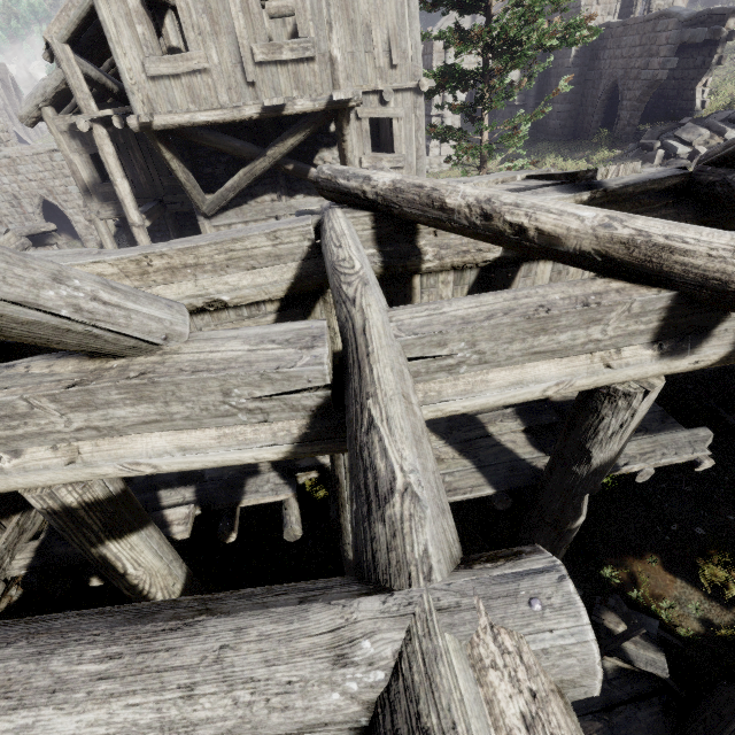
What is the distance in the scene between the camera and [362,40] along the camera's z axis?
385 inches

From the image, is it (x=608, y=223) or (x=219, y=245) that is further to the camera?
(x=219, y=245)

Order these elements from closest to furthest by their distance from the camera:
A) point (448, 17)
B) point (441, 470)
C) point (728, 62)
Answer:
1. point (441, 470)
2. point (728, 62)
3. point (448, 17)

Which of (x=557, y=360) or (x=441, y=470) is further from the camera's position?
(x=441, y=470)

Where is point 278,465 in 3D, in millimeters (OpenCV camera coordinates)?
(-1315, 1451, 5430)

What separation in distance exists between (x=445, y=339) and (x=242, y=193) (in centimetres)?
1141

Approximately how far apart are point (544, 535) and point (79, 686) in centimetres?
480

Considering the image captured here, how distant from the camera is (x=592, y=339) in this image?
2.60 metres

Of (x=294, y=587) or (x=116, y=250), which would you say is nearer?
(x=294, y=587)

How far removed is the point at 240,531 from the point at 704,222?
8869 mm

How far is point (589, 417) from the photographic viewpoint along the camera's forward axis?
337 centimetres

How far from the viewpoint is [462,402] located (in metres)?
2.63

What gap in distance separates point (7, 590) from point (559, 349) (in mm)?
6896

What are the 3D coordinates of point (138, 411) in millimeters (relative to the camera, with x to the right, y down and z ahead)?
(-1403, 271, 2250)

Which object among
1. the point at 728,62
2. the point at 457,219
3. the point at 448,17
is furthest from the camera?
the point at 448,17

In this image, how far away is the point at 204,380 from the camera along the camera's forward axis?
2.16 metres

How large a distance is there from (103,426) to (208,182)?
11.3 m

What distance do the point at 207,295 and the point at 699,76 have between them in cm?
2624

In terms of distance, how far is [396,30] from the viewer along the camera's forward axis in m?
9.68

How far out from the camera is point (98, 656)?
1.04 m

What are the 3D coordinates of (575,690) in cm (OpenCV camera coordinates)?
(58, 90, 103)

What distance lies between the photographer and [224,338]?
2422 mm

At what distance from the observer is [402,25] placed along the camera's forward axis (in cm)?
968
